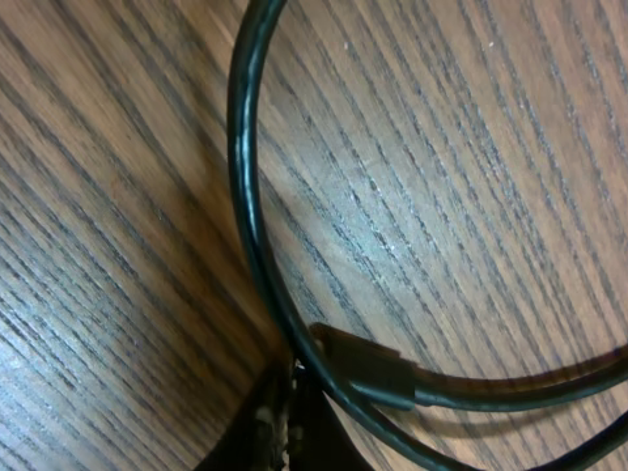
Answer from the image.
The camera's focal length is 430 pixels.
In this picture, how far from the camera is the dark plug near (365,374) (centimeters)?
Approximately 9.7 centimeters.
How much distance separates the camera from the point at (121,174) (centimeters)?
Around 7.9 centimeters.
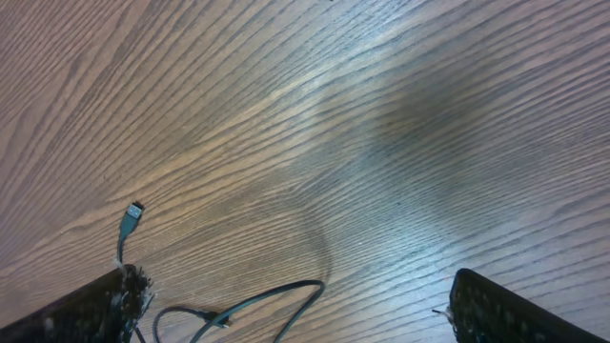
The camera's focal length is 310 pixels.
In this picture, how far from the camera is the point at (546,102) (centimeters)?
Approximately 19.2 centimeters.
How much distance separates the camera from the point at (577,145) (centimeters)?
Around 19.5 centimeters.
